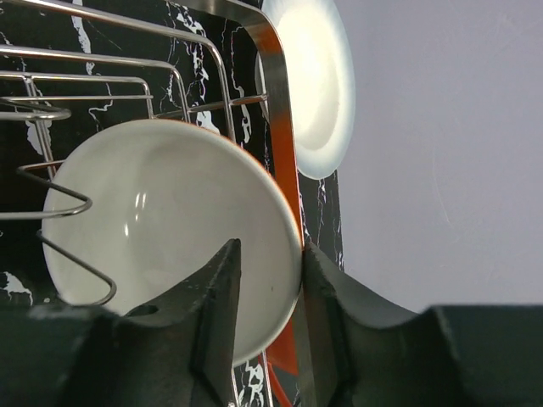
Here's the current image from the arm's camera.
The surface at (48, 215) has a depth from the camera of 14.6 cm.
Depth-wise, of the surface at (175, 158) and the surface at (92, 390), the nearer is the surface at (92, 390).
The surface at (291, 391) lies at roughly 41.3 cm from the camera.
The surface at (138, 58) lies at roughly 22.0 cm from the camera.
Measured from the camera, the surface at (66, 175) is 14.2 cm away.
